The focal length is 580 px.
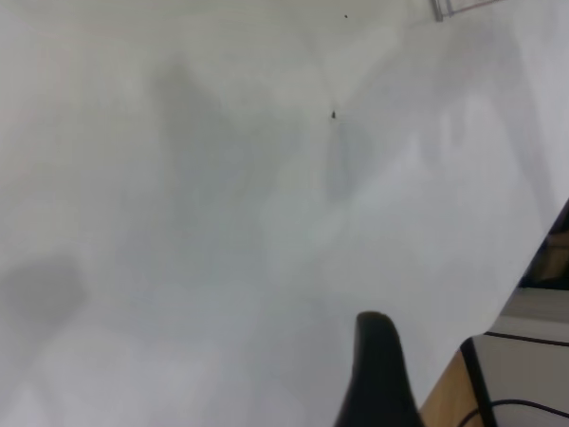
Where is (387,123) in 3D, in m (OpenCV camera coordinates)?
(0.074, -0.064, 0.419)

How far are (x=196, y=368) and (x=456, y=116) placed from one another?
0.323m

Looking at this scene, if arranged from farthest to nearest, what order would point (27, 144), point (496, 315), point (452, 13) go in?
point (496, 315), point (452, 13), point (27, 144)

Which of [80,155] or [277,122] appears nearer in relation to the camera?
[80,155]

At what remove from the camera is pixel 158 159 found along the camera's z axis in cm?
27.4

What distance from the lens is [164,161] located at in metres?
0.277

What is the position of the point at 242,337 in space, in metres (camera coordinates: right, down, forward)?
(-0.023, 0.067, 0.313)

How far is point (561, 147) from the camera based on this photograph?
701mm

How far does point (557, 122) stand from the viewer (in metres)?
0.689

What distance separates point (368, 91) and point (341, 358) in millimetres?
181

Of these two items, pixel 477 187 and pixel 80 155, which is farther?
pixel 477 187

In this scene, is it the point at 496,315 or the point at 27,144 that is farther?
the point at 496,315

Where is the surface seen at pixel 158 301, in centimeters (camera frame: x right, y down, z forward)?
(-5.9, 4.1, 27.4)

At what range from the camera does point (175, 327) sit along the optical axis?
0.281m

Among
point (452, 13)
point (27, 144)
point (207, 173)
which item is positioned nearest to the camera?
point (27, 144)

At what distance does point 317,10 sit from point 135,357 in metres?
0.231

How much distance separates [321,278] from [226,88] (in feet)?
0.431

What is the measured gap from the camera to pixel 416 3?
45.0 cm

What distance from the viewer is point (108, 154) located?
25.5cm

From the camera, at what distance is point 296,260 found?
0.346m

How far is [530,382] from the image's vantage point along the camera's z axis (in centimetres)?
182.1

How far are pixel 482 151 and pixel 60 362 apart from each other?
42.0 cm
